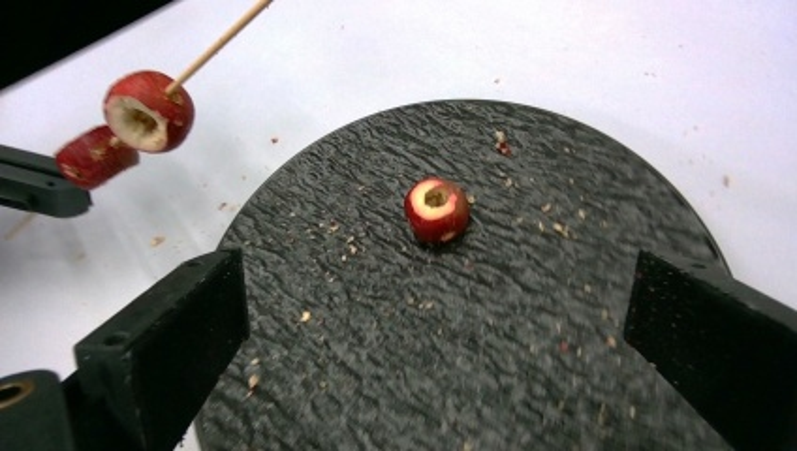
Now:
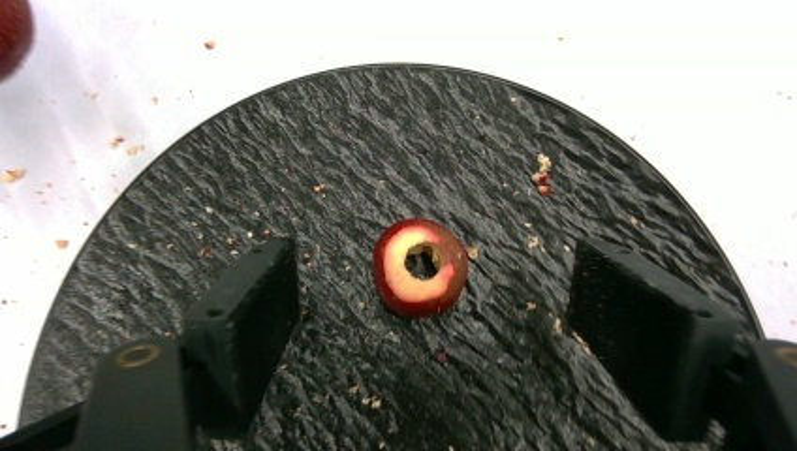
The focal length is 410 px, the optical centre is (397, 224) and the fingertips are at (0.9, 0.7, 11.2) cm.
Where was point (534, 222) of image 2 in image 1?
[506, 171]
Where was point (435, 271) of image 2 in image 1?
[445, 202]
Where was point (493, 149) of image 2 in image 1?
[466, 138]
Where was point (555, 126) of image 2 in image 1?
[501, 115]
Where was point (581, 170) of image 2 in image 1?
[524, 132]
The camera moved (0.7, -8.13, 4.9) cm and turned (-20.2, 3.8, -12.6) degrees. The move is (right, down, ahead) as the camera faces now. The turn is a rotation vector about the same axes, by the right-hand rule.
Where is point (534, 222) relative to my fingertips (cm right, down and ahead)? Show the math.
Same point in image 1: (506, 171)
Lens distortion: small
Without the rotation = (506, 171) rotated by (20.2, -3.8, 12.6) degrees = (514, 40)
Disparity in y = 40 - 222 = -182 px
Pixels from centre = 40 - 224 = -184 px
Depth = (focal length × move down - pixels from centre × move ahead) / disparity = (410 × (-8.13) - (-184) × 4.9) / (-182) = (-3333.3 - (-901.6)) / (-182) = -2431.7 / (-182) = 13.4 cm
Right of the camera = (x - centre x) × depth / focal length = (534 - 397) × 13.4 / 410 = 4.5 cm
Down from the camera = (y - centre y) × depth / focal length = (222 - 224) × 13.4 / 410 = -0.1 cm
From the fingertips = (right, down, depth) - fingertips = (4.5, -0.1, 13.4) - (0.9, 0.7, 11.2) = (3.6, -0.8, 2.2) cm
If I closed now, would that point be between the fingertips? no
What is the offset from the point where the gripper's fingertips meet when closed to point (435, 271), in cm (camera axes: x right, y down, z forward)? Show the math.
Same point in image 1: (445, 202)
Lens distortion: small
Without the rotation = (445, 202) rotated by (20.2, -3.8, 12.6) degrees = (441, 59)
Disparity in y = 59 - 271 = -212 px
Pixels from centre = 59 - 224 = -165 px
Depth = (focal length × move down - pixels from centre × move ahead) / disparity = (410 × (-8.13) - (-165) × 4.9) / (-212) = (-3333.3 - (-808.5)) / (-212) = -2524.8 / (-212) = 11.9 cm
Right of the camera = (x - centre x) × depth / focal length = (435 - 397) × 11.9 / 410 = 1.1 cm
Down from the camera = (y - centre y) × depth / focal length = (271 - 224) × 11.9 / 410 = 1.4 cm
From the fingertips = (right, down, depth) - fingertips = (1.1, 1.4, 11.9) - (0.9, 0.7, 11.2) = (0.2, 0.7, 0.7) cm
If I closed now, would that point be between the fingertips? yes
